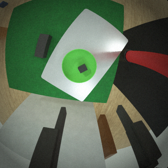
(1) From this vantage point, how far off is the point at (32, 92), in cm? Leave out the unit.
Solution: 46.6
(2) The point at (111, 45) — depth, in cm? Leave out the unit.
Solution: 37.1
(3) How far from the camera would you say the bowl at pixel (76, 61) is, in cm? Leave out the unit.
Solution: 39.9
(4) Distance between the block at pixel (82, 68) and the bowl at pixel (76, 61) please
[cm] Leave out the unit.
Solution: 6.2
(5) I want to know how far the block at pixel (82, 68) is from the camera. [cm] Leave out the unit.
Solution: 37.0
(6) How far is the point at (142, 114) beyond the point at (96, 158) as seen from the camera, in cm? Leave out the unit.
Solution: 8.6
